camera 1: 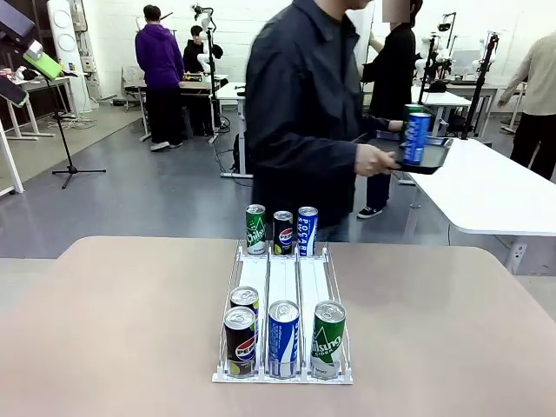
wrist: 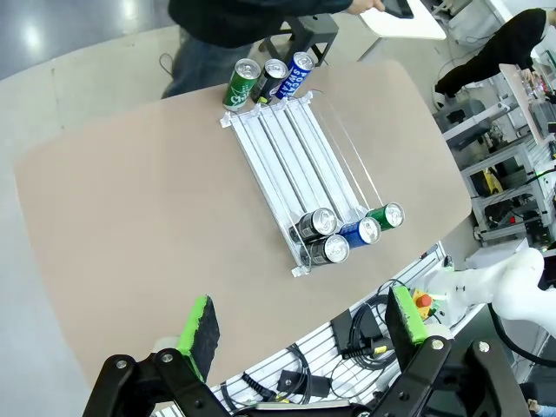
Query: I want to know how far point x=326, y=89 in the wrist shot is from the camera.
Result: ~80.7 centimetres
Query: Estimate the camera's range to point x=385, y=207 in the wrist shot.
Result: ~61.3 centimetres
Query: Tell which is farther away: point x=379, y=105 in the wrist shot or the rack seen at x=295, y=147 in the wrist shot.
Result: point x=379, y=105 in the wrist shot
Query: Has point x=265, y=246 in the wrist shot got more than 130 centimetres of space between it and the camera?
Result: no
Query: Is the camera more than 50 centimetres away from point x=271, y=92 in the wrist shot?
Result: yes
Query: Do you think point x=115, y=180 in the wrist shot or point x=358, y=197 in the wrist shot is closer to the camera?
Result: point x=115, y=180 in the wrist shot
